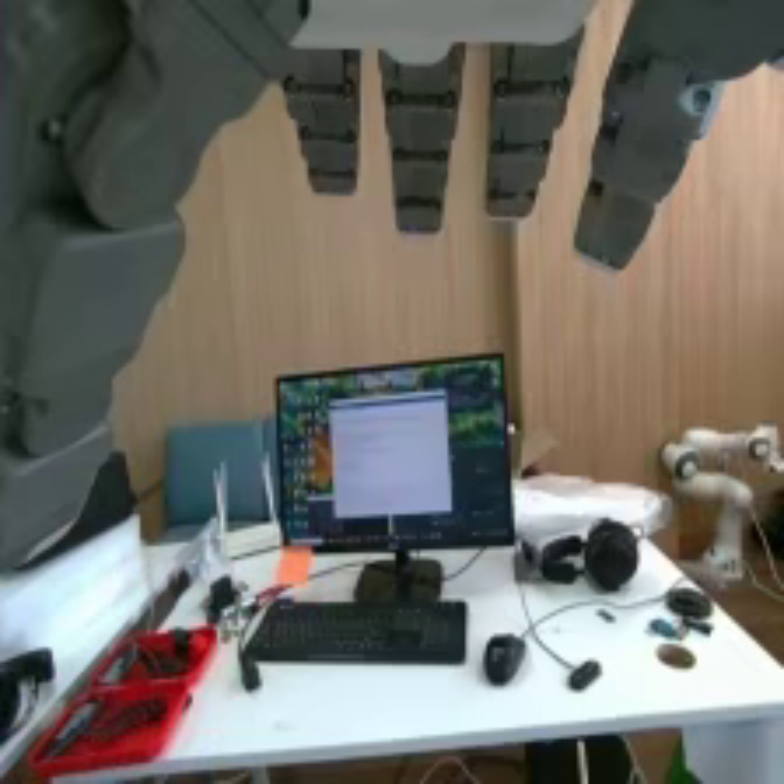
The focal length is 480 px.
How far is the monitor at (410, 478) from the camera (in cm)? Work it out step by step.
Real size: about 52.5 cm
Edge pixels: (281, 487), (504, 473)
Apparent size = sqrt((504 - 281)^2 + (487 - 473)^2) = 223 px
Distance from the camera = focal length * real size / apparent size = 480 * 52.5 / 223 = 113.0 cm
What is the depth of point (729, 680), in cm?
77.1
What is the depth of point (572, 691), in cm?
79.0
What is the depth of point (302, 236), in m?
2.666
